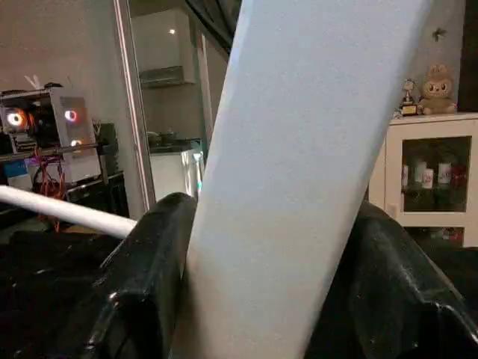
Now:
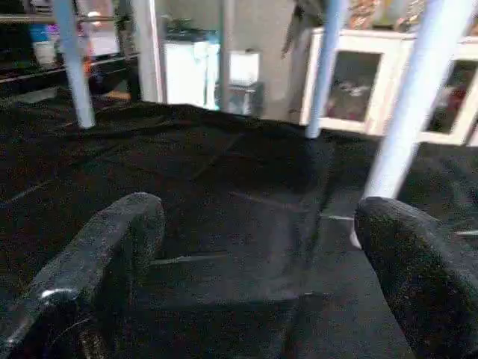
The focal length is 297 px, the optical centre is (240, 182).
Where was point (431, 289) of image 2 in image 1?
on the gripper
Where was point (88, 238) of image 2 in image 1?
on the gripper
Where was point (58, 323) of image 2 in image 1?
on the gripper
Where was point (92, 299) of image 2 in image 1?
on the gripper
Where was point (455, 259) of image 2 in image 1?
on the gripper
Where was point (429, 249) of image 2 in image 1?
on the gripper
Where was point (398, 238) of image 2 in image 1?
on the gripper
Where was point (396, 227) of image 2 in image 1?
on the gripper
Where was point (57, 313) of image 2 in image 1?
on the gripper
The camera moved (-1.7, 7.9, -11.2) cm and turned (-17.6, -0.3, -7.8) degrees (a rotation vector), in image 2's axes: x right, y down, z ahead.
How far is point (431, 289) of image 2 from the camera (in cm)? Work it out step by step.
Match in image 1: it moves with the camera, so can't triangulate
Depth: about 6.4 cm
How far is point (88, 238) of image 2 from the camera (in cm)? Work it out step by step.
Match in image 1: it moves with the camera, so can't triangulate
Depth: about 6.7 cm
